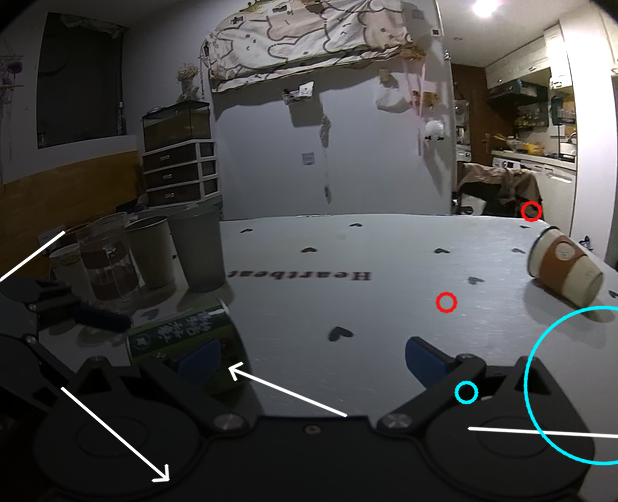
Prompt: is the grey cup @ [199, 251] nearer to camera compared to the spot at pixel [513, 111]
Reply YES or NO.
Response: YES

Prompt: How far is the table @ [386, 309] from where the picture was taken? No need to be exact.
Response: ~314 millimetres

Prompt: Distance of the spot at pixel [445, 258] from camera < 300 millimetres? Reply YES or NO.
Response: NO

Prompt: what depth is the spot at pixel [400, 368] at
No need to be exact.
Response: ~228 millimetres

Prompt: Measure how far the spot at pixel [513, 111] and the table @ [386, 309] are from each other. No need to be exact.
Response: ~3628 millimetres

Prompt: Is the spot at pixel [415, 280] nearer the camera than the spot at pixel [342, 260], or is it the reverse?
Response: The spot at pixel [415, 280]

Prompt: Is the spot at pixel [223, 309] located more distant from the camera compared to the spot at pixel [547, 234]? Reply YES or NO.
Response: NO

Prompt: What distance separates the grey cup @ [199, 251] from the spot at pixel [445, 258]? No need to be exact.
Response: ~370 millimetres

